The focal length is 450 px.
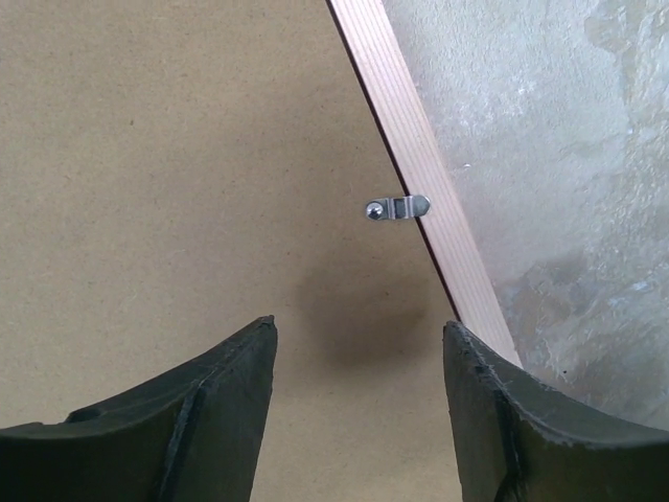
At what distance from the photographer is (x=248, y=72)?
16.4cm

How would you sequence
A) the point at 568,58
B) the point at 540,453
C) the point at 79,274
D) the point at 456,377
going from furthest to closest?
1. the point at 79,274
2. the point at 568,58
3. the point at 456,377
4. the point at 540,453

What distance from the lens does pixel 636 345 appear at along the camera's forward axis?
18.2 cm

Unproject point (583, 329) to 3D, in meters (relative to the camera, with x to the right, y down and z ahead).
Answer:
(0.108, 0.034, 0.182)

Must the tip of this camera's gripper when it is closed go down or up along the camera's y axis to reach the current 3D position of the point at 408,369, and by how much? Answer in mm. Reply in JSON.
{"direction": "down", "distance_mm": 23}

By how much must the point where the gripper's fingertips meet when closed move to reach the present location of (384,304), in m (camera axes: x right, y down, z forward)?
(0.011, -0.004, 0.030)

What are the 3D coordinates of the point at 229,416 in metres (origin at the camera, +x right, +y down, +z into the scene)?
(-0.022, 0.036, 0.100)

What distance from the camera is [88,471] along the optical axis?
0.054 meters

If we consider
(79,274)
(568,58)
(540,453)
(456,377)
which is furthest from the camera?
(79,274)

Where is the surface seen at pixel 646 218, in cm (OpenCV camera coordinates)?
(12.9, -1.4, 17.1)

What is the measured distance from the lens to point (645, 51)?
6.27 inches

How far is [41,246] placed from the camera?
0.180m

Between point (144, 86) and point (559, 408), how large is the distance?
16.5 cm

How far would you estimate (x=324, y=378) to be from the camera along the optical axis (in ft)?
0.606

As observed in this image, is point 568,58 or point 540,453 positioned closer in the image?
point 540,453

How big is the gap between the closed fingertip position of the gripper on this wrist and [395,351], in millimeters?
40

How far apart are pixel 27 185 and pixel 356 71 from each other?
127 millimetres

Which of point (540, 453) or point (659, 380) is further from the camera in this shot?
point (659, 380)

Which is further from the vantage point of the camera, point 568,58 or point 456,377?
point 568,58

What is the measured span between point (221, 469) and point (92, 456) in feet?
0.155

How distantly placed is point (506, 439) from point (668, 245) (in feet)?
0.503

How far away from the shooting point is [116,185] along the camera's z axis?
174 millimetres

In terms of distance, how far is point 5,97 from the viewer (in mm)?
170

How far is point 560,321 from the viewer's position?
0.182 metres

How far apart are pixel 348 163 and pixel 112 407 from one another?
0.114 meters

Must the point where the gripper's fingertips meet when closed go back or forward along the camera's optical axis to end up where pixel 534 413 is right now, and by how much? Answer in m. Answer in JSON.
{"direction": "back", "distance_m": 0.077}

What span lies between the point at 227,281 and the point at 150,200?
0.041 m
